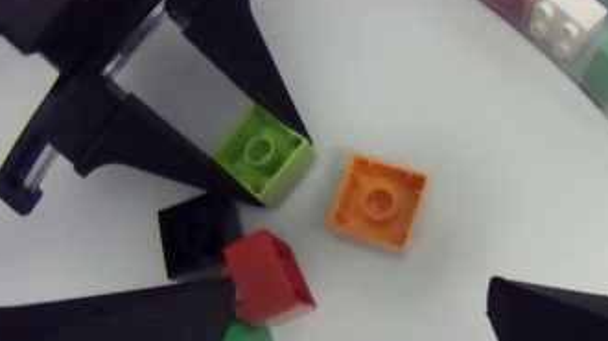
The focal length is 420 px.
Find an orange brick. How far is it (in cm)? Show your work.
Location: (380, 194)
Endpoints: (340, 190), (417, 216)
Apparent span = √((417 − 340)² + (216 − 190)²) = 81 px
Real span ≈ 3.2 cm
Depth = focal length × real span ÷ apparent span = 420 × 3.2 ÷ 81 = 16.6 cm
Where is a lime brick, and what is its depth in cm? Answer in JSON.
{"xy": [266, 153], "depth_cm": 18.1}
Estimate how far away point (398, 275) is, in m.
0.171
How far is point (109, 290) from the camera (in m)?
0.182
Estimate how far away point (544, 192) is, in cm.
17.4
